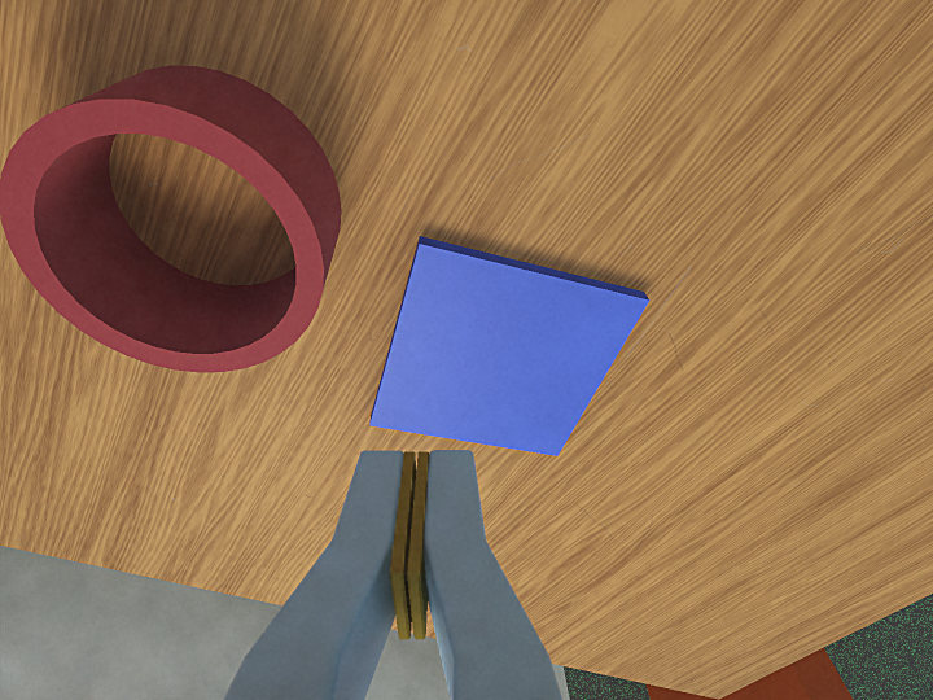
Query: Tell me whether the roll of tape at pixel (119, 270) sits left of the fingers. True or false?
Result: True.
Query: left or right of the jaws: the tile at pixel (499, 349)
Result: Right for the tile at pixel (499, 349).
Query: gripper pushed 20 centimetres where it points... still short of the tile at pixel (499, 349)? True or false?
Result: False.
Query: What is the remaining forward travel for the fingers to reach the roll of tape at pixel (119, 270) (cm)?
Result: Close to 9.7 centimetres.
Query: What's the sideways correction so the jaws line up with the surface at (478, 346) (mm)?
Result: It's 18 millimetres right.
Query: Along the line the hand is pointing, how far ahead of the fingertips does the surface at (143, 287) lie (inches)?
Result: 3.9 inches more.
